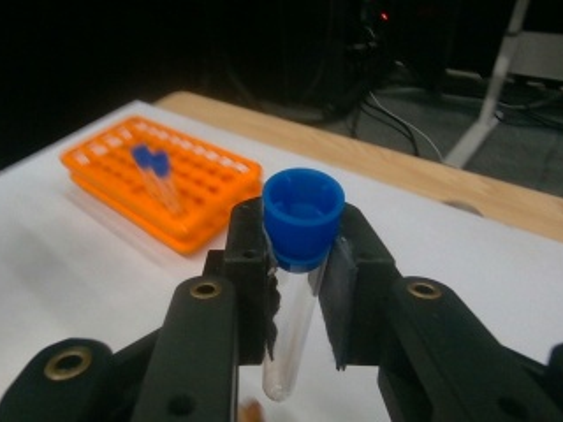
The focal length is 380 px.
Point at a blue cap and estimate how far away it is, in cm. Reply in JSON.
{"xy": [303, 194], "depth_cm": 8.7}
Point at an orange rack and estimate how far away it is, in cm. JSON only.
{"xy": [215, 174], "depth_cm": 41.0}
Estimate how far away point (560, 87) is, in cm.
168.8
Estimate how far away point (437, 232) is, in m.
0.38
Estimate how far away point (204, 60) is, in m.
1.67
